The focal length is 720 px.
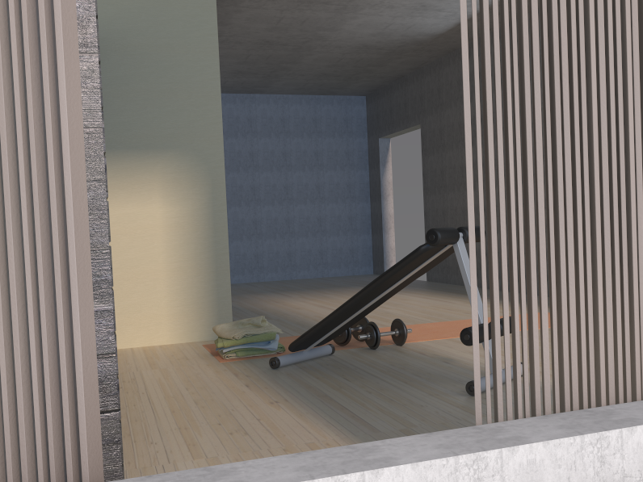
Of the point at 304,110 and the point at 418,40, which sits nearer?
the point at 418,40

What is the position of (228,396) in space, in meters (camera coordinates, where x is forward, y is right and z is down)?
(3.37, -0.44, 0.73)

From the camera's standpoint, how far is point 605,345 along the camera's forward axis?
77.6 inches

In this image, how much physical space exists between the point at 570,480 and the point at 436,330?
11.2 ft

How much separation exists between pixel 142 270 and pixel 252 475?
3674 millimetres

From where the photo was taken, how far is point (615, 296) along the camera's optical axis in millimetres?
1954

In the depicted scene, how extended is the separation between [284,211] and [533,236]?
8.96 m

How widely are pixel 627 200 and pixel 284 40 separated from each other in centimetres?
615

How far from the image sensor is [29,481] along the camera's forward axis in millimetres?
1496

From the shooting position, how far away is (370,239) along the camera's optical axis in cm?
1116

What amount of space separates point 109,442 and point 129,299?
120 inches

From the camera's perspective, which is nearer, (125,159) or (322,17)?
(125,159)

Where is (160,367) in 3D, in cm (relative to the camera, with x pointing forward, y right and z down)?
(419, -94, 74)

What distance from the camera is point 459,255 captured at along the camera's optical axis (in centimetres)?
339

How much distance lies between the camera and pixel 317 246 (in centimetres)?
1090

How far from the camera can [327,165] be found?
35.9ft

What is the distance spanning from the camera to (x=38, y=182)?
150 centimetres

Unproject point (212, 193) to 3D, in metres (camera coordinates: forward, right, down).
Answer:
(5.15, -0.77, -0.34)

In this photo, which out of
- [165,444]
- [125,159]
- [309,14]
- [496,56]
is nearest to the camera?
[496,56]

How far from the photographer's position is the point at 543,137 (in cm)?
681

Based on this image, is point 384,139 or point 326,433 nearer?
point 326,433

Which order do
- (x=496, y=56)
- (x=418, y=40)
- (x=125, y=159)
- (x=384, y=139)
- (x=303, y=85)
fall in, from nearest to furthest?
(x=496, y=56)
(x=125, y=159)
(x=418, y=40)
(x=303, y=85)
(x=384, y=139)

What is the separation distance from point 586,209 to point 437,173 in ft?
23.3
